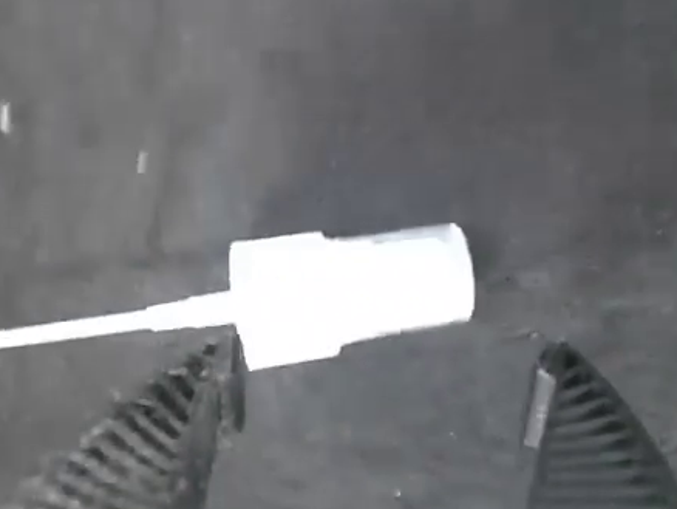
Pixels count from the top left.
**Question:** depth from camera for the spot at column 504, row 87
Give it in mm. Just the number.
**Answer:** 126

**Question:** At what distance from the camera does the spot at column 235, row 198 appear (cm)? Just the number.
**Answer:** 13.6

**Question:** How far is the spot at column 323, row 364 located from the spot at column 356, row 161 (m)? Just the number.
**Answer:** 0.045

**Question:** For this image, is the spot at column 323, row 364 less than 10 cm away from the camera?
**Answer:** no

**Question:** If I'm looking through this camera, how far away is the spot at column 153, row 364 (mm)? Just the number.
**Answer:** 152

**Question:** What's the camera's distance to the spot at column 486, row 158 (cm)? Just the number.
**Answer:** 13.1

